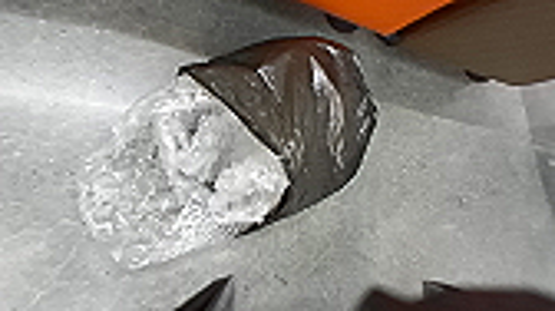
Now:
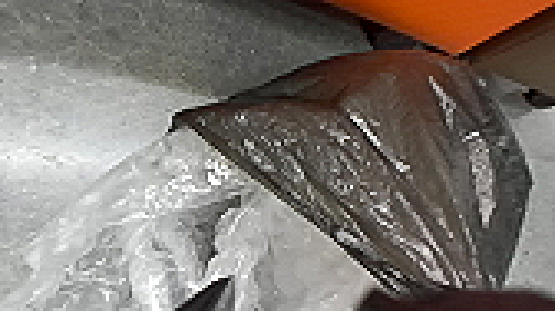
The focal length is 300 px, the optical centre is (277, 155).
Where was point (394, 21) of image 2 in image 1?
[333, 11]
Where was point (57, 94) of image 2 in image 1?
[110, 49]
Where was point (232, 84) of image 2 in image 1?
[218, 48]
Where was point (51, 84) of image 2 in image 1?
[106, 42]
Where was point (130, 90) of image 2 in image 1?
[152, 49]
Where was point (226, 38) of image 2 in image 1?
[215, 14]
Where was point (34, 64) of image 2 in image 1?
[97, 29]
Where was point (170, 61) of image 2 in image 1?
[177, 30]
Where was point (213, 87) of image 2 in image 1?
[205, 49]
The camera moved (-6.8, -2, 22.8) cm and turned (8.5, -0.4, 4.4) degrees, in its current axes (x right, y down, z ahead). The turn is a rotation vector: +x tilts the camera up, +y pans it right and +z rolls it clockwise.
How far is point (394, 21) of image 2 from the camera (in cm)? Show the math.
Same point in image 1: (333, 11)
Lens distortion: small
With the camera's turn undone = (333, 11) rotated by (-8.5, 0.4, -4.4) degrees = (323, 59)
Parallax in x = 323 - 394 = -71 px
Pixels from centre = 323 - 277 = 46 px
Depth = (focal length * move right - pixels from centre * move ahead) / parallax = (300 * (-6.8) - 46 * 22.8) / (-71) = (-2040 - 1048.8) / (-71) = -3088.8 / (-71) = 43.5 cm
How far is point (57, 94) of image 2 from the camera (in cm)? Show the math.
Same point in image 1: (110, 49)
Lens distortion: small
With the camera's turn undone = (110, 49) rotated by (-8.5, 0.4, -4.4) degrees = (113, 109)
Parallax in x = 113 - 57 = 56 px
Pixels from centre = 113 - 277 = -164 px
Depth = (focal length * move right - pixels from centre * move ahead) / parallax = (300 * (-6.8) - (-164) * 22.8) / 56 = (-2040 - (-3739.2)) / 56 = 1699.2 / 56 = 30.3 cm
